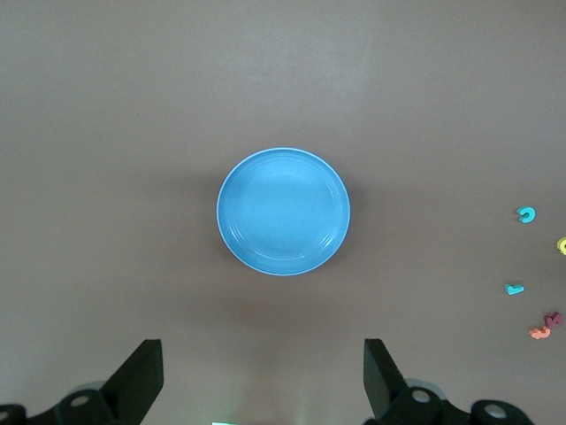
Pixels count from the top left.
- width of the blue plate at (284,203) in scene (cm): 19.7
